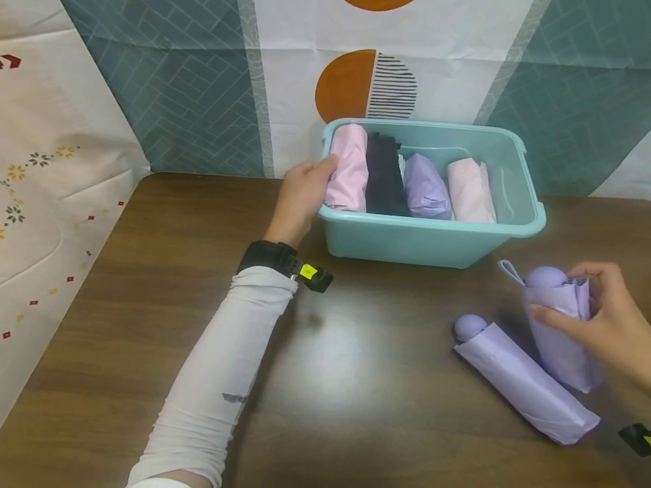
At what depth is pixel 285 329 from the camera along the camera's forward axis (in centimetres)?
46.9

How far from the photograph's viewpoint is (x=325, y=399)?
416 millimetres

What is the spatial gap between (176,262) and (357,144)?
36.1 cm

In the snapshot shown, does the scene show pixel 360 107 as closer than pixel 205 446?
No

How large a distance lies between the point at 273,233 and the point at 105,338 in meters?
0.32

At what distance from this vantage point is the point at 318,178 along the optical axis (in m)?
0.39

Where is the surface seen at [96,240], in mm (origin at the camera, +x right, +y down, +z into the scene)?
(-445, -7, 607)

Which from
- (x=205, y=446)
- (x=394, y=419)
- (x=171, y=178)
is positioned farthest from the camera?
(x=171, y=178)

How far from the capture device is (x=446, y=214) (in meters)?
0.41

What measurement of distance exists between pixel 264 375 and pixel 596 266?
0.43 meters

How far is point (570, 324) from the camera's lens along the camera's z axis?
0.36 metres

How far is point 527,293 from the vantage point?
1.303ft

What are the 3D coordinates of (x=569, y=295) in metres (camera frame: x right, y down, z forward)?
(0.274, 0.064, 0.369)

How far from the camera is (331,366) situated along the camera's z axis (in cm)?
44.0

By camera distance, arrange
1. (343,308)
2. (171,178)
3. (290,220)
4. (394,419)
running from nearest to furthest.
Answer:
(290,220) < (394,419) < (343,308) < (171,178)

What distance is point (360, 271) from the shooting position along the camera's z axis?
20.80 inches

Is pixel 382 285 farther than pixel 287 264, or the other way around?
pixel 382 285

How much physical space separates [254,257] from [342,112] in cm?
31.7

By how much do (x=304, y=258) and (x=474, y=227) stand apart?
262mm

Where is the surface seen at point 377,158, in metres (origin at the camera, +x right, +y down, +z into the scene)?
(0.076, -0.138, 0.471)

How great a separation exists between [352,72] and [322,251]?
302 mm

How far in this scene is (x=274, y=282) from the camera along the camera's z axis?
33.1 cm
